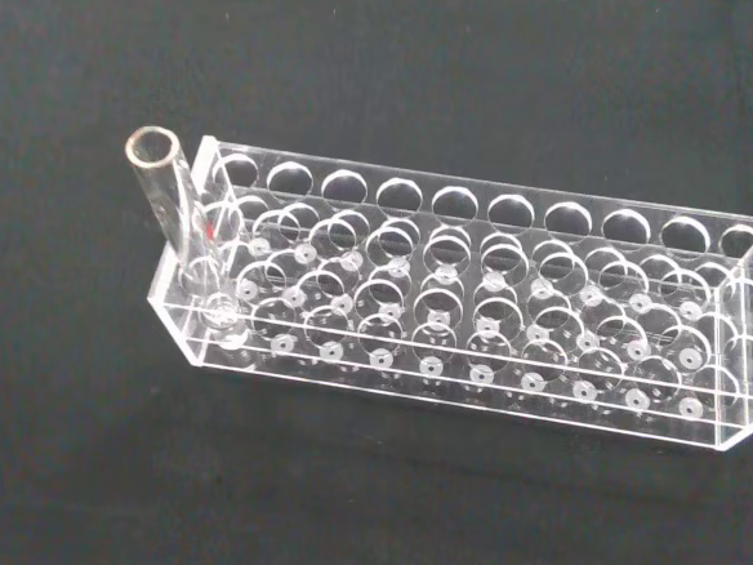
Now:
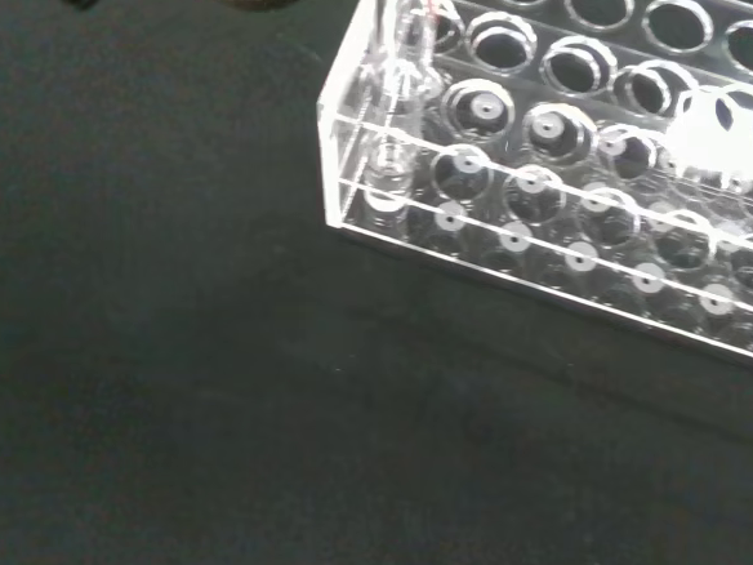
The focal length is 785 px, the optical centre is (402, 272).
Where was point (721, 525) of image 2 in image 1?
[495, 544]
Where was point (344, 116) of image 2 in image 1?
[172, 304]
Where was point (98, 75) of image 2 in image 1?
[10, 278]
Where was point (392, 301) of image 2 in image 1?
[245, 416]
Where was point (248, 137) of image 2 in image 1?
[127, 307]
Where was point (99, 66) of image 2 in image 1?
[10, 270]
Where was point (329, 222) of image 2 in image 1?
[192, 363]
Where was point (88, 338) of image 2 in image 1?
[20, 482]
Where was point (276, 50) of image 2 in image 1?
[144, 236]
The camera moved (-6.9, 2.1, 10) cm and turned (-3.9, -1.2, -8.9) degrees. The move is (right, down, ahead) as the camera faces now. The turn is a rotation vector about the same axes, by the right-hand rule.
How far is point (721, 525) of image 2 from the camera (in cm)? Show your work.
Match in image 1: (495, 544)
Lens distortion: small
Corrected for the turn = (495, 544) rotated by (3.9, 1.2, 8.9) degrees = (471, 498)
Disparity in x = 471 - 721 = -250 px
Pixels from centre = 471 - 402 = 69 px
Depth = (focal length * move right - pixels from centre * move ahead) / disparity = (785 * (-6.9) - 69 * 10) / (-250) = (-5416.5 - 690) / (-250) = -6106.5 / (-250) = 24.4 cm
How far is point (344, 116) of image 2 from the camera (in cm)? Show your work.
Match in image 1: (172, 304)
Lens distortion: small
Corrected for the turn = (172, 304) rotated by (3.9, 1.2, 8.9) degrees = (191, 216)
Disparity in x = 191 - 344 = -153 px
Pixels from centre = 191 - 402 = -211 px
Depth = (focal length * move right - pixels from centre * move ahead) / disparity = (785 * (-6.9) - (-211) * 10) / (-153) = (-5416.5 - (-2110)) / (-153) = -3306.5 / (-153) = 21.6 cm
